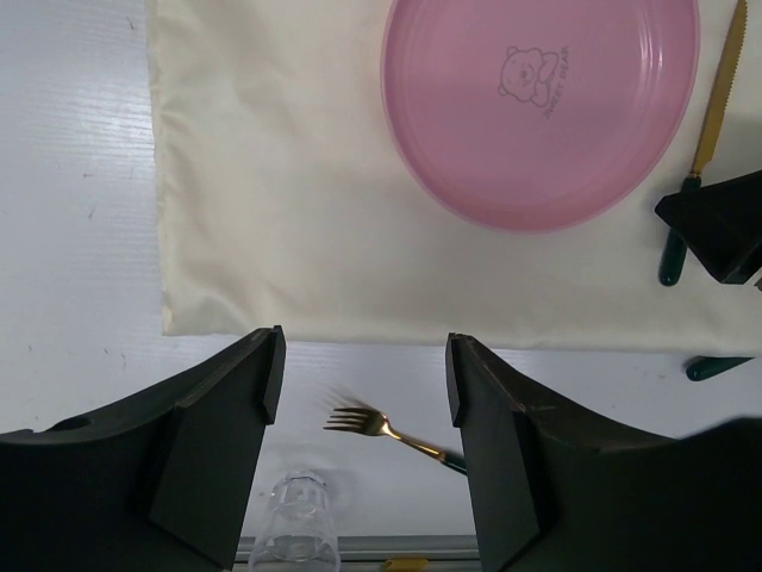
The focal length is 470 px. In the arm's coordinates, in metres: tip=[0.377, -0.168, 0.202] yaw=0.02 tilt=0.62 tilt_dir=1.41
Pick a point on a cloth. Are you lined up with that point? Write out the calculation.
Cloth: pixel (298, 223)
Spot straight below the gripper: (341, 243)
Error right in the picture ≈ -0.029 m
Error up in the picture ≈ 0.015 m
Picture right, in the arm's axes = (cos(yaw), sin(yaw)) = (cos(0.02), sin(0.02)) = (1.000, 0.020)
Picture up, in the arm's axes = (-sin(yaw), cos(yaw)) = (-0.020, 1.000)
Move = error right × picture right + error up × picture up = -0.029 × (1.000, 0.020) + 0.015 × (-0.020, 1.000) = (-0.029, 0.014) m
Target = tip + move = (0.377, -0.168) + (-0.029, 0.014) = (0.348, -0.154) m
Length of the move = √((-0.029)² + 0.014²) = 0.032 m
Lined up (within 0.02 m)? 0.032 ≥ 0.02, so no
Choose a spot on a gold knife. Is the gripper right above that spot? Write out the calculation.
Gold knife: pixel (673, 256)
Spot straight below the gripper: (341, 243)
Error right in the picture ≈ 0.249 m
Error up in the picture ≈ -0.012 m
Picture right, in the arm's axes = (cos(yaw), sin(yaw)) = (cos(0.02), sin(0.02)) = (1.000, 0.020)
Picture up, in the arm's axes = (-sin(yaw), cos(yaw)) = (-0.020, 1.000)
Move = error right × picture right + error up × picture up = 0.249 × (1.000, 0.020) + (-0.012) × (-0.020, 1.000) = (0.249, -0.007) m
Target = tip + move = (0.377, -0.168) + (0.249, -0.007) = (0.626, -0.175) m
Length of the move = √(0.249² + (-0.007)²) = 0.249 m
Lined up (within 0.02 m)? 0.249 ≥ 0.02, so no
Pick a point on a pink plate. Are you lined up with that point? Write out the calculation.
Pink plate: pixel (532, 110)
Spot straight below the gripper: (341, 243)
Error right in the picture ≈ 0.129 m
Error up in the picture ≈ 0.089 m
Picture right, in the arm's axes = (cos(yaw), sin(yaw)) = (cos(0.02), sin(0.02)) = (1.000, 0.020)
Picture up, in the arm's axes = (-sin(yaw), cos(yaw)) = (-0.020, 1.000)
Move = error right × picture right + error up × picture up = 0.129 × (1.000, 0.020) + 0.089 × (-0.020, 1.000) = (0.127, 0.092) m
Target = tip + move = (0.377, -0.168) + (0.127, 0.092) = (0.504, -0.076) m
Length of the move = √(0.127² + 0.092²) = 0.157 m
Lined up (within 0.02 m)? 0.157 ≥ 0.02, so no
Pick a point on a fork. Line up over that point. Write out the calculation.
Fork: pixel (369, 422)
Spot straight below the gripper: (341, 243)
Error right in the picture ≈ 0.020 m
Error up in the picture ≈ -0.146 m
Picture right, in the arm's axes = (cos(yaw), sin(yaw)) = (cos(0.02), sin(0.02)) = (1.000, 0.020)
Picture up, in the arm's axes = (-sin(yaw), cos(yaw)) = (-0.020, 1.000)
Move = error right × picture right + error up × picture up = 0.020 × (1.000, 0.020) + (-0.146) × (-0.020, 1.000) = (0.023, -0.146) m
Target = tip + move = (0.377, -0.168) + (0.023, -0.146) = (0.400, -0.314) m
Length of the move = √(0.023² + (-0.146)²) = 0.148 m
Lined up before moving (within 0.02 m)? 0.148 ≥ 0.02, so no
